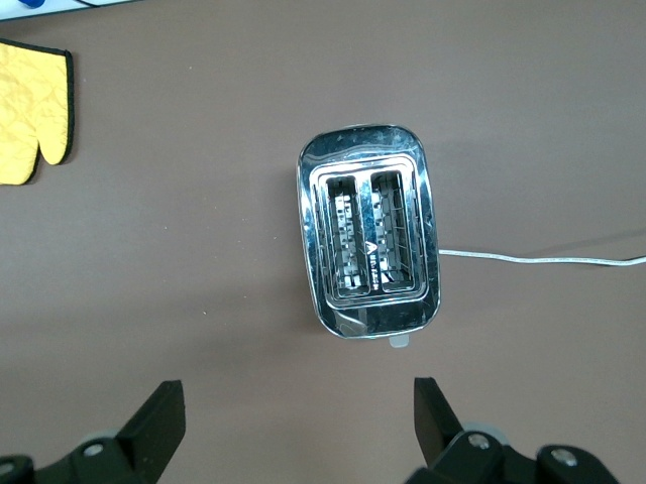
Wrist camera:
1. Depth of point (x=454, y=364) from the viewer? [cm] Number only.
64.3
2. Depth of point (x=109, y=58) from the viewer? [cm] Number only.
63.0
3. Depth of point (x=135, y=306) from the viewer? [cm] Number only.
65.4
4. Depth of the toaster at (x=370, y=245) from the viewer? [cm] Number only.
45.6
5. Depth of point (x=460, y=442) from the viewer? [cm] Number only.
10.6
